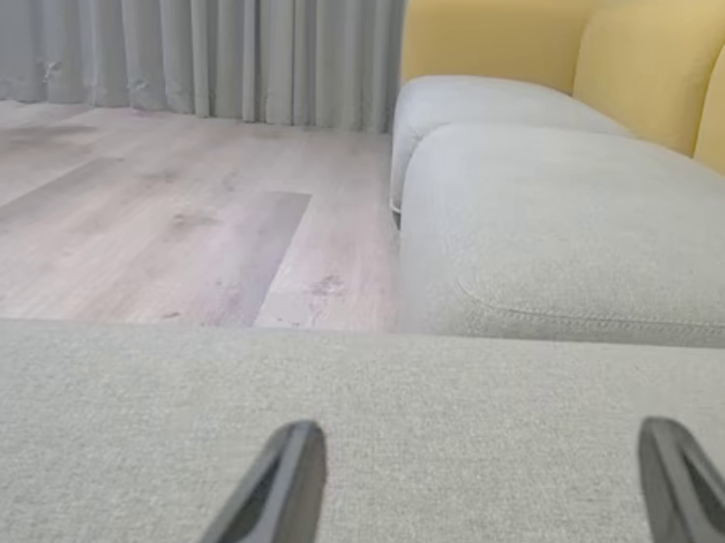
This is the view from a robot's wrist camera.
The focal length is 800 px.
Between point column 438, row 119 and point column 255, row 496, what's the distance (feet)?
6.0 ft
Between point column 578, row 457 and point column 47, row 143, what's the distance (feet)?
9.6 ft
Between point column 364, row 62 and point column 156, row 146, what's the distance (feet)?
3.7 ft
Does point column 438, row 119 fall at a range of less than 4 ft from the camera? (Y/N)
N
